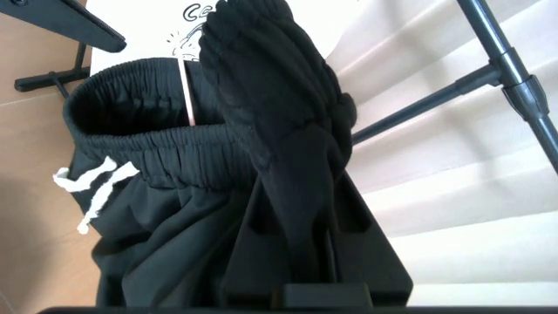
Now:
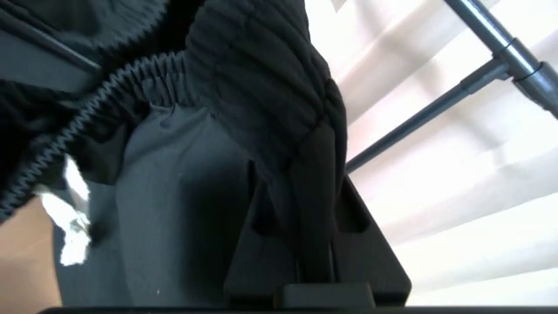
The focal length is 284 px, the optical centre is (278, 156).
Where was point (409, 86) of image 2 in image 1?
[415, 84]
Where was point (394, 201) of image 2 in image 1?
[379, 192]
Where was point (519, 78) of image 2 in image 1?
[507, 86]
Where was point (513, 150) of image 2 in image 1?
[498, 163]
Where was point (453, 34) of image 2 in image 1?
[466, 40]
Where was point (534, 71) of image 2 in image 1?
[521, 82]
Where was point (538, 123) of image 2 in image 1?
[526, 141]
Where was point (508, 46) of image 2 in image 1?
[504, 54]
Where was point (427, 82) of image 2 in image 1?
[432, 82]
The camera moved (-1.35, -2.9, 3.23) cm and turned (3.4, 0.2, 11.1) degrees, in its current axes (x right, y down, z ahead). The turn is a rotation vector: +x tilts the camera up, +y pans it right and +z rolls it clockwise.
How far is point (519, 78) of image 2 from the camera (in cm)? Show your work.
Same point in image 1: (507, 86)
Lens distortion: small
With the camera's turn undone = (507, 86) rotated by (-3.4, -0.2, -11.1) degrees = (486, 62)
Disparity in x = 486 - 519 = -33 px
Pixels from centre = 486 - 278 = 208 px
Depth = (focal length * move right - pixels from centre * move ahead) / disparity = (284 * (-1.35) - 208 * 3.23) / (-33) = (-383.4 - 671.84) / (-33) = -1055.24 / (-33) = 32.0 cm
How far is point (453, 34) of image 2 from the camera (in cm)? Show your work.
Same point in image 1: (466, 40)
Lens distortion: small
With the camera's turn undone = (466, 40) rotated by (-3.4, -0.2, -11.1) degrees = (436, 27)
Disparity in x = 436 - 453 = -17 px
Pixels from centre = 436 - 278 = 158 px
Depth = (focal length * move right - pixels from centre * move ahead) / disparity = (284 * (-1.35) - 158 * 3.23) / (-17) = (-383.4 - 510.34) / (-17) = -893.74 / (-17) = 52.6 cm
